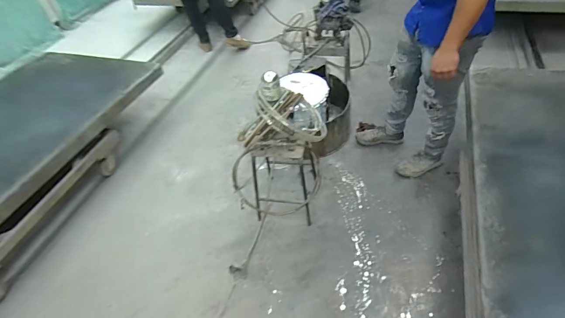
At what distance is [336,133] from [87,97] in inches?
58.42

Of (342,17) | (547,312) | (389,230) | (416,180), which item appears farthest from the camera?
(342,17)

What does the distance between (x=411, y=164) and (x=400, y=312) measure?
2.620 feet

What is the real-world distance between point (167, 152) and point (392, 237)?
136.7cm

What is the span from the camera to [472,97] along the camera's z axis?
1.628 m

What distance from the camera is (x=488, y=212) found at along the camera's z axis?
1194 mm

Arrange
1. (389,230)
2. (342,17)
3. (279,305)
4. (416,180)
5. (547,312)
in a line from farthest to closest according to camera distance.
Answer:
(342,17) → (416,180) → (389,230) → (279,305) → (547,312)

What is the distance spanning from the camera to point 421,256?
1542 millimetres

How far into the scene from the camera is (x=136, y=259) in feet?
5.442

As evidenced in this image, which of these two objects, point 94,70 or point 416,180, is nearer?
point 416,180

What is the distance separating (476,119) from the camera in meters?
1.511

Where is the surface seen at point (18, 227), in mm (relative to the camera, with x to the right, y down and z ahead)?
(-1217, 318, 1601)

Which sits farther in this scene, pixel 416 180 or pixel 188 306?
pixel 416 180

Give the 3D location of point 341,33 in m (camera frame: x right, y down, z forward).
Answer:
(0.366, -0.781, 2.157)

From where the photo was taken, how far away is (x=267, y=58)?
9.349ft

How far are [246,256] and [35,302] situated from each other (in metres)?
0.960

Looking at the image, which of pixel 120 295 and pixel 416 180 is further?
pixel 416 180

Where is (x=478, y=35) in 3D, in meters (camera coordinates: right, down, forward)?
(0.694, -0.438, 1.225)

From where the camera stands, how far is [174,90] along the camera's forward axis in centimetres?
270.8

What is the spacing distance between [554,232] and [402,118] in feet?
2.915

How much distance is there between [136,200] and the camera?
6.318 feet

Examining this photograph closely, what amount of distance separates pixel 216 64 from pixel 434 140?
1.834 m

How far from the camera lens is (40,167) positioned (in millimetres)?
1626
